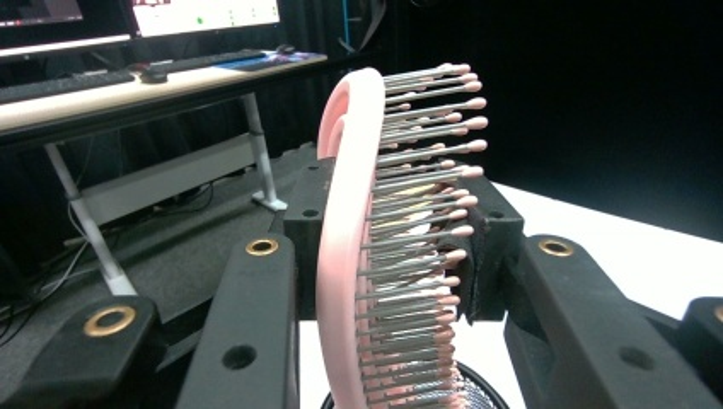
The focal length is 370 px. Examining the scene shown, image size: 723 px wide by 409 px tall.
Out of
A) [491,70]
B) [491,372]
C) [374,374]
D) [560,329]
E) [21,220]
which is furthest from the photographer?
[21,220]

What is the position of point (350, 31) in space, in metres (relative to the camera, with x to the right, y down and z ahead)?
(-0.066, -1.036, 2.204)

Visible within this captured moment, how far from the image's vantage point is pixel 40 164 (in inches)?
53.52

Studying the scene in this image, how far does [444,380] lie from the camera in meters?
0.10

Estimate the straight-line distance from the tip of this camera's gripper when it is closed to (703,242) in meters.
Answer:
0.47

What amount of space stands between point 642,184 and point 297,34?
1.88m

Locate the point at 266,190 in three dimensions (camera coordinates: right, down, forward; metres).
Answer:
(-0.473, -0.074, 1.852)

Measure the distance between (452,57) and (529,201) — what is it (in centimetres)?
92.6

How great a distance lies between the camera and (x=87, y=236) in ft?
4.38

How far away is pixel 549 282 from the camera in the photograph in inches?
2.70

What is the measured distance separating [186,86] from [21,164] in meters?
0.80

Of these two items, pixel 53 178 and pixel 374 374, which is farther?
pixel 53 178

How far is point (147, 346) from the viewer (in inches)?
2.37

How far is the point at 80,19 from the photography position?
116.8 cm

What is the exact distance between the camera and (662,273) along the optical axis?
371mm

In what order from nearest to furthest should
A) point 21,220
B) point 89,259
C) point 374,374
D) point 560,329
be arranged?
point 560,329 < point 374,374 < point 21,220 < point 89,259

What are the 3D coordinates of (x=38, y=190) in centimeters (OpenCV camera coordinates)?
(-118.8, -5.5, 135.0)

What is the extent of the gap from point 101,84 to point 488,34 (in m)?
1.21

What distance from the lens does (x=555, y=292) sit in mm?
66

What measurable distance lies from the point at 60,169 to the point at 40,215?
0.33m

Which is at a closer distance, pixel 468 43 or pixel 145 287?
pixel 468 43

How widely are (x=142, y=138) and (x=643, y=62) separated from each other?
185.8 centimetres

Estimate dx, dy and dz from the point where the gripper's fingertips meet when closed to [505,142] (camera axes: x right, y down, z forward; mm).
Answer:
(470, -210, 1119)

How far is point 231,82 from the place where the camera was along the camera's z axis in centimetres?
103.4

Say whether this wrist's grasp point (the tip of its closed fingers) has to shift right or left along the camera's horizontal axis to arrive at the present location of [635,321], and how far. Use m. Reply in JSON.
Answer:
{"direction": "right", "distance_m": 0.034}

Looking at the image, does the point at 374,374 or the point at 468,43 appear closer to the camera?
the point at 374,374

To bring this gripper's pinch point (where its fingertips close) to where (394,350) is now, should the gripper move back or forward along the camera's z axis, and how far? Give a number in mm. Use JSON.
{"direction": "back", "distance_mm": 19}
